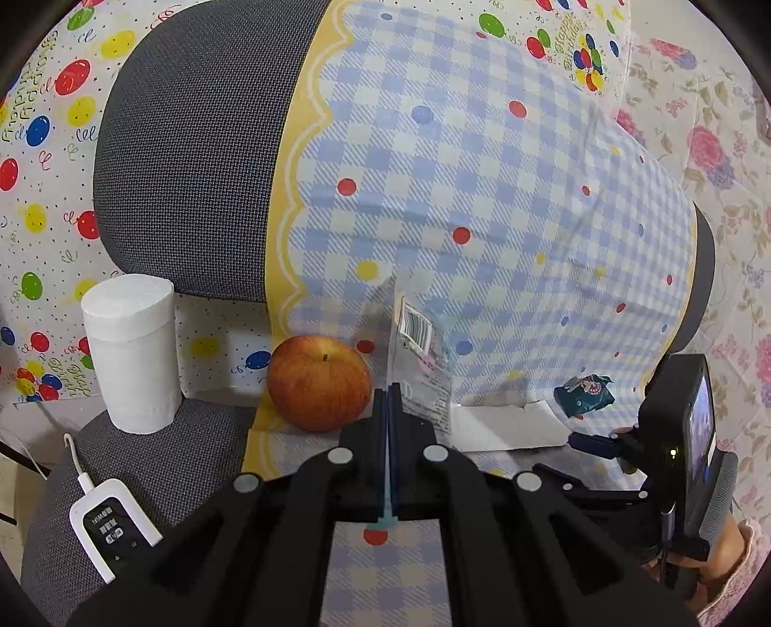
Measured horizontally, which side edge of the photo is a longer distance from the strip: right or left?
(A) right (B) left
(B) left
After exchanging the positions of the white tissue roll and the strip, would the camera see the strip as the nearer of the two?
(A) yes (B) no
(A) yes
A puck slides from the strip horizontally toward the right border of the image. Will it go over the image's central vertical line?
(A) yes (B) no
(B) no
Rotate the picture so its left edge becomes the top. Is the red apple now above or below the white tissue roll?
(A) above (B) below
(B) below
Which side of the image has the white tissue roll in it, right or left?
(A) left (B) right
(A) left
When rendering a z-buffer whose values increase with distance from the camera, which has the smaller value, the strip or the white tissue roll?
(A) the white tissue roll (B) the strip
(A) the white tissue roll
